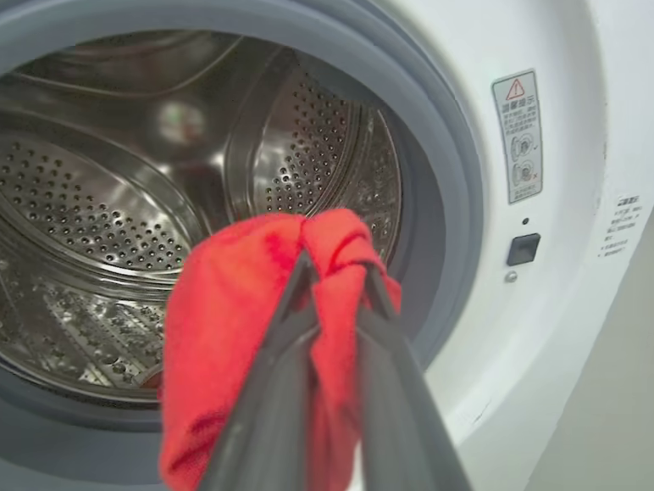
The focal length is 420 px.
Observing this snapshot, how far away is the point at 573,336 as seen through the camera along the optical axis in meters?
0.333

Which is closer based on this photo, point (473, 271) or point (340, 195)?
point (473, 271)

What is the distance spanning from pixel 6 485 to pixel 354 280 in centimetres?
27.7

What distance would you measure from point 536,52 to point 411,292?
17.9cm

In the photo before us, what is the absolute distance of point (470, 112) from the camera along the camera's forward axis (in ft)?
0.714

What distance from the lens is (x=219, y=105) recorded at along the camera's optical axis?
549mm

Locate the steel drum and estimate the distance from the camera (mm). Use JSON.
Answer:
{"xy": [84, 217], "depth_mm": 574}

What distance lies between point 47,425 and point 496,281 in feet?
1.064

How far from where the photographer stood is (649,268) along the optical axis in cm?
105.3

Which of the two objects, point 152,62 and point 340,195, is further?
point 340,195

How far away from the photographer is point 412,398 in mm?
64

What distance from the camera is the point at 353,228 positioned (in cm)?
10.3

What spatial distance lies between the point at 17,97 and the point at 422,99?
48.1 centimetres

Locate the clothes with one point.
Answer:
(228, 336)

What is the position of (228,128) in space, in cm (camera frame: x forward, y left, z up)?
(56.9, 13.5, 15.9)

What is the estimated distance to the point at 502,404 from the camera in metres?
0.349

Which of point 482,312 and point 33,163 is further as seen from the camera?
point 33,163

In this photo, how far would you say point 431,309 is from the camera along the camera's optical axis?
0.290 meters

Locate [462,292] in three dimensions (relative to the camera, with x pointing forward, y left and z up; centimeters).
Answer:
(28.8, -9.4, -3.3)
